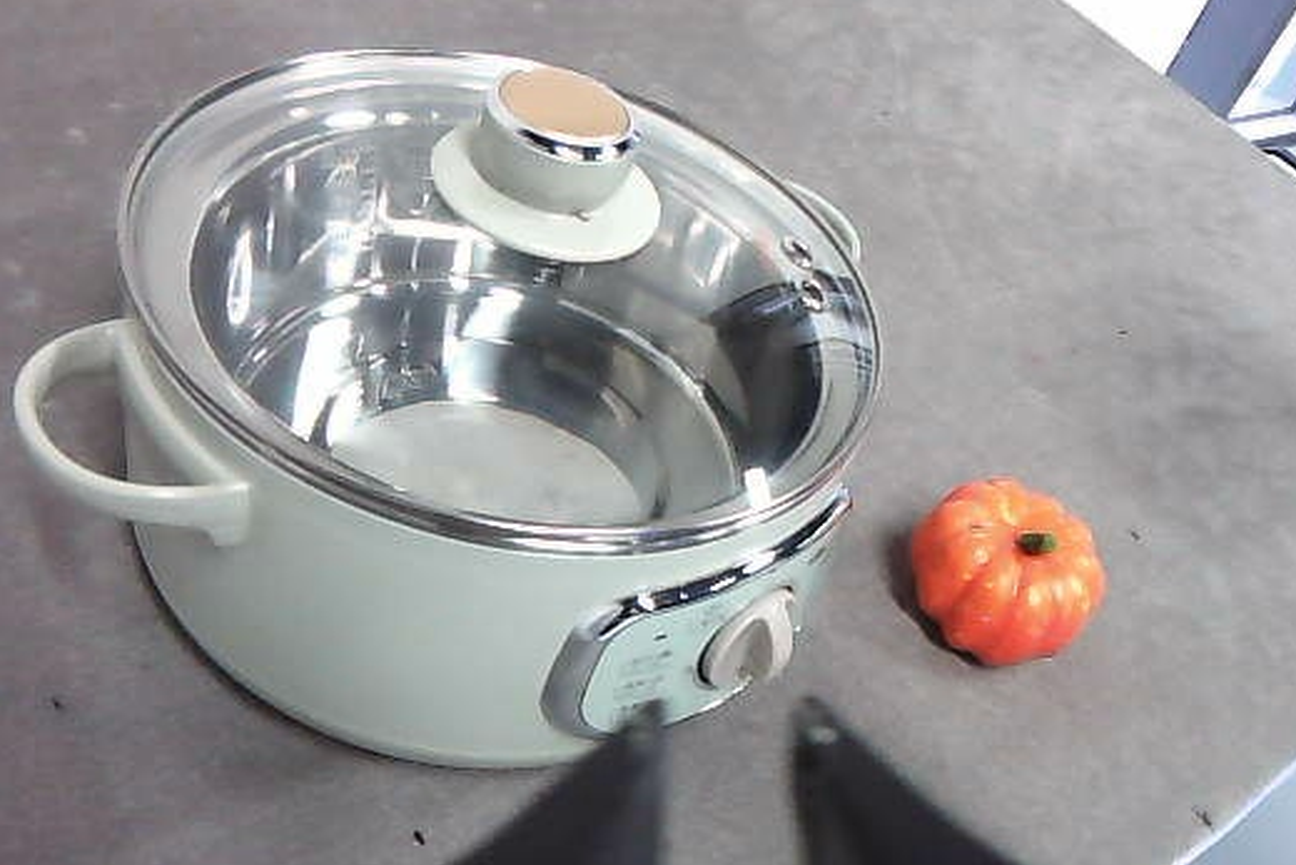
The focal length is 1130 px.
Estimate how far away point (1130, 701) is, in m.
0.515
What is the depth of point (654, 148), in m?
0.446
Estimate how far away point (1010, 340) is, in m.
0.683
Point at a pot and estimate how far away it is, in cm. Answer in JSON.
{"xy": [342, 609], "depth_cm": 31.7}
